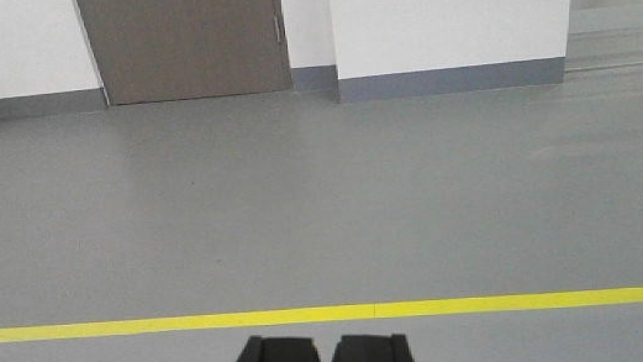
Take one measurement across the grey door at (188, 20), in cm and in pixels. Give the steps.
Actual size: about 91.3 cm
Edges: (86, 29), (280, 13)
Size in pixels = sqrt((280 - 86)^2 + (29 - 13)^2) = 195 px
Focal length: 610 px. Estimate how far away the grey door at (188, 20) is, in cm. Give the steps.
Depth = focal length * actual size / size in pixels = 610 * 91.3 / 195 = 285.6 cm
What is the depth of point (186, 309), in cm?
158.7
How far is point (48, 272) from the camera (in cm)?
181.6
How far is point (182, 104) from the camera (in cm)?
297.1
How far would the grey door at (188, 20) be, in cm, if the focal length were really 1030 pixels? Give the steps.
Depth = focal length * actual size / size in pixels = 1030 * 91.3 / 195 = 482.3 cm
